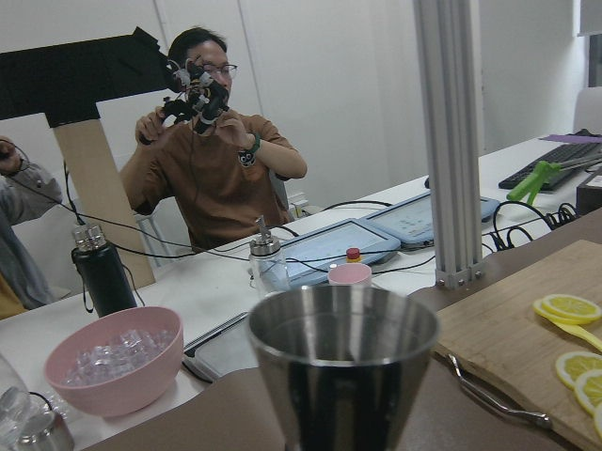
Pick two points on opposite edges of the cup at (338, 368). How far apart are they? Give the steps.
Actual span ≈ 8.1 cm
Opposite edges: (260, 368), (425, 368)
Span in the image = 425 - 260 = 165 px
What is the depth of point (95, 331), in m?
0.698
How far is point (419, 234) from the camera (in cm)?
98.9
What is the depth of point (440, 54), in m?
0.508
